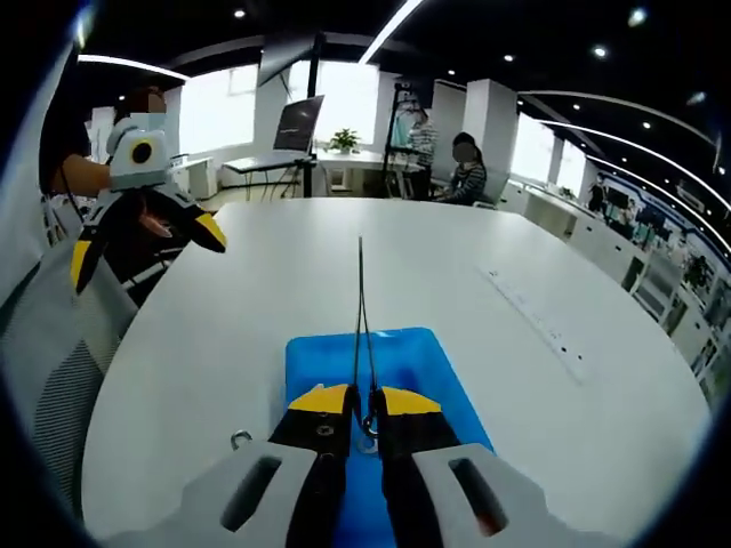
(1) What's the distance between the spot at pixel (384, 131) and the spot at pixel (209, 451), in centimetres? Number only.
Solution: 468.9
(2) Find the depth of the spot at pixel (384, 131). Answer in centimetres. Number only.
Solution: 383.1
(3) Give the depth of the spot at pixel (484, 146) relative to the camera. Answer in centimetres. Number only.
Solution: 331.1
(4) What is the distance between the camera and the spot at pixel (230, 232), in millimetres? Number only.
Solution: 470
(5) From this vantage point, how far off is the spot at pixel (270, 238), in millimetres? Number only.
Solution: 453
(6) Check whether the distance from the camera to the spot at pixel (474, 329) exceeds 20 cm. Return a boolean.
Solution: True
